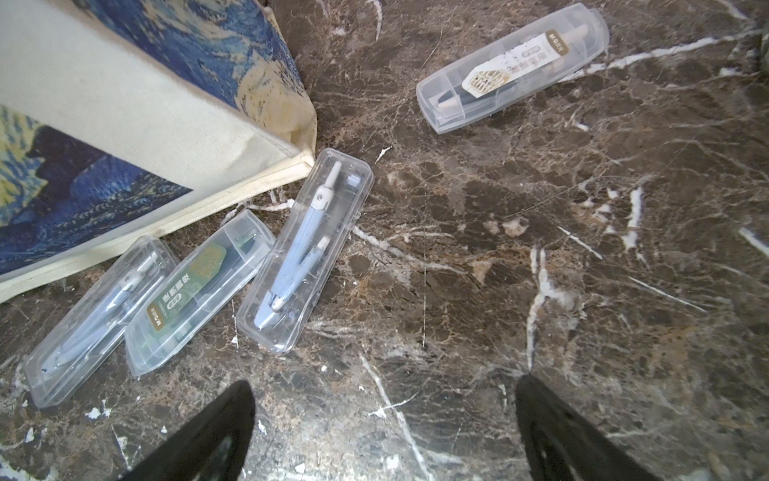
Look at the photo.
**Question:** What left/right and up/down correction puts the marble dead ahead of the jaws?
Options: right: 10.7 cm, then up: 0.7 cm | left: 10.7 cm, then up: 0.7 cm
**Answer:** right: 10.7 cm, then up: 0.7 cm

**Question:** In the approach direction, what's the distance between the fingertips and the marble?
Options: 16.0 cm | 45.5 cm | 27.0 cm | 9.5 cm
**Answer:** 9.5 cm

**Question:** The frosted case at (81, 341): still ahead of the fingertips after they advance 4 cm in the direction they face?
Options: No | Yes
**Answer:** Yes

**Question:** How far is the frosted case at (81, 341) displaced sideways from the gripper fingers?
Options: right: 24.0 cm | left: 24.0 cm
**Answer:** left: 24.0 cm

